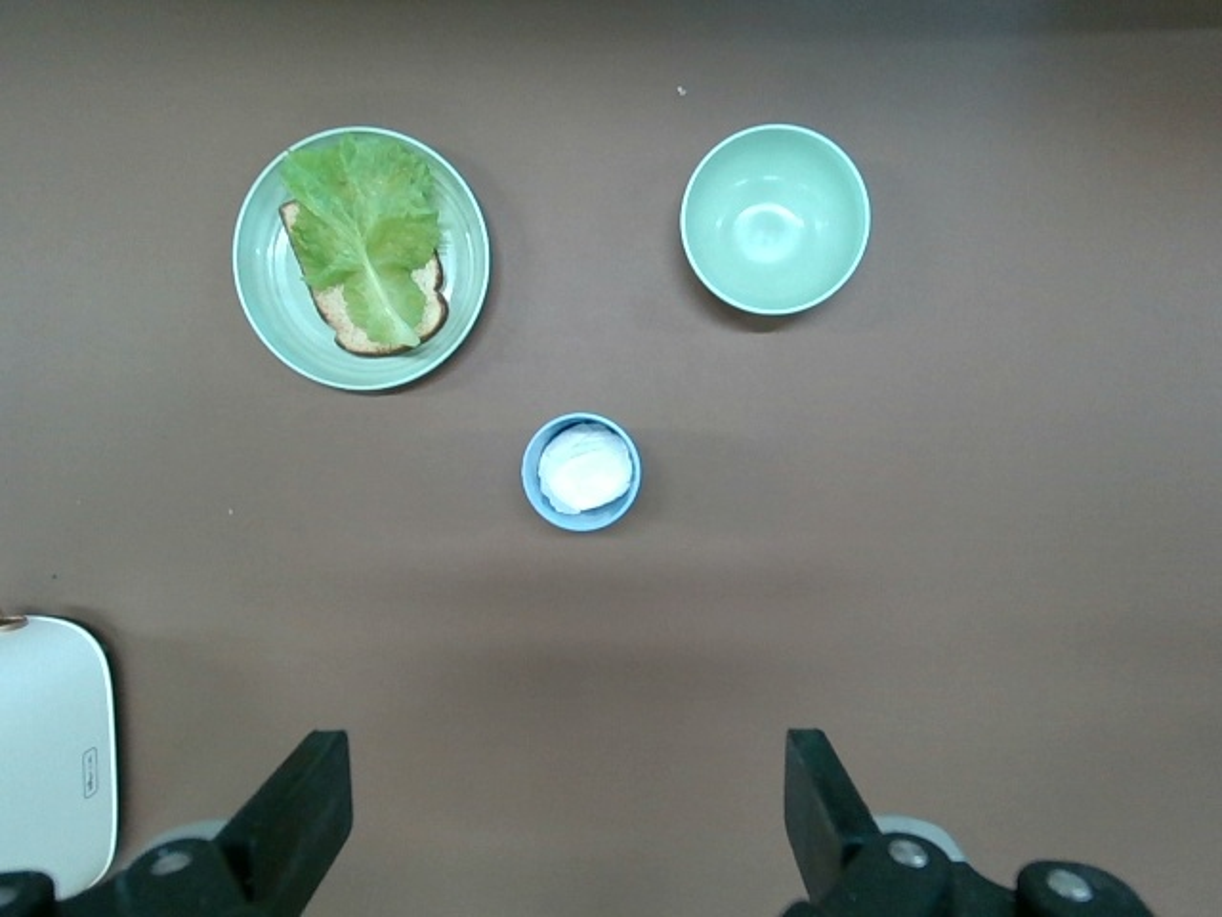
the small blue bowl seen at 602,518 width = 9 centimeters.
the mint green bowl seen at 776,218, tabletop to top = 5 centimeters.
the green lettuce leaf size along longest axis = 16 centimeters.
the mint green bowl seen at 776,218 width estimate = 13 centimeters.
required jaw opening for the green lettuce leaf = 11 centimeters.
